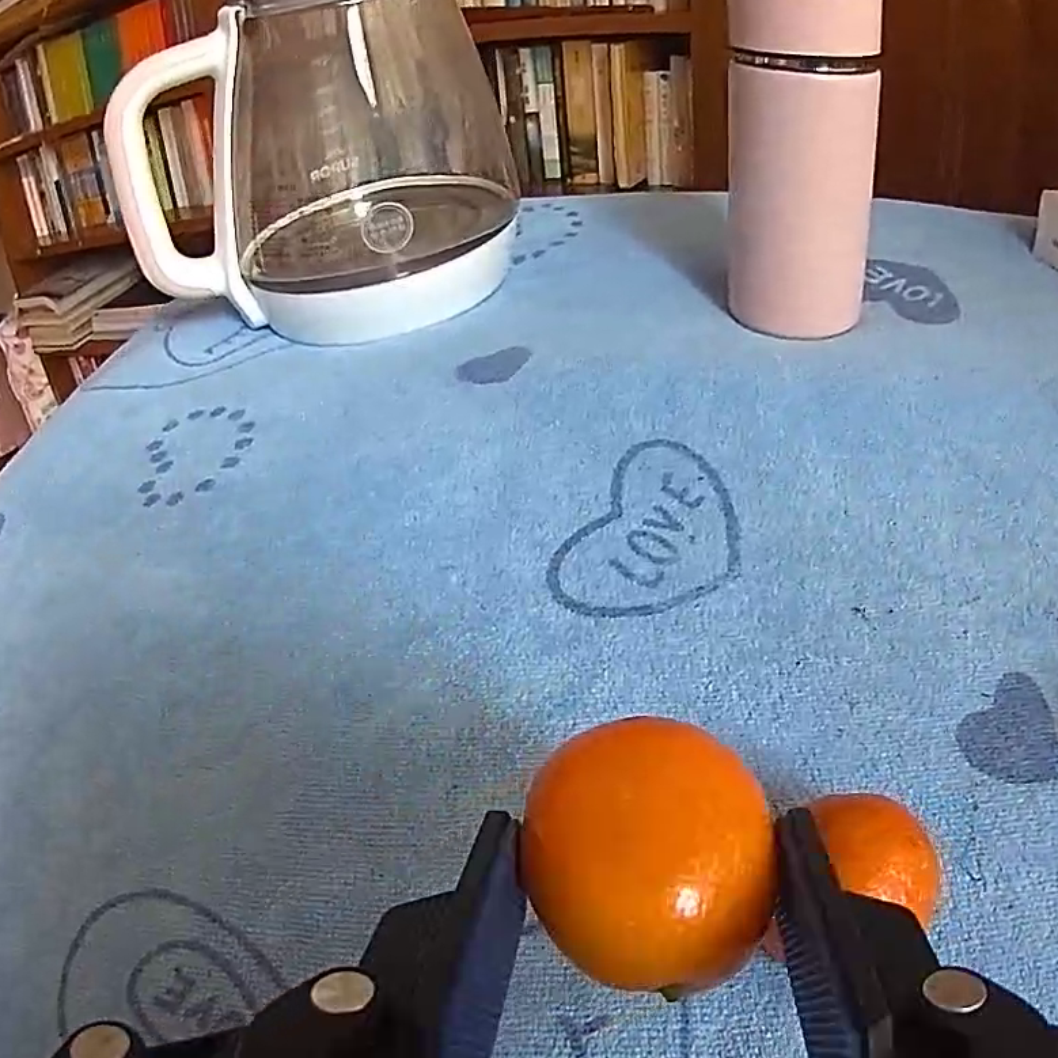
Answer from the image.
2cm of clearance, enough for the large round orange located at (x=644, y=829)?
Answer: no
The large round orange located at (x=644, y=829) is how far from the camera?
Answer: 10.5cm
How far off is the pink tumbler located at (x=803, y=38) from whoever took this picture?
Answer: 26.3cm
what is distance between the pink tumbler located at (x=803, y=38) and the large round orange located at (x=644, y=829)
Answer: 30.3cm
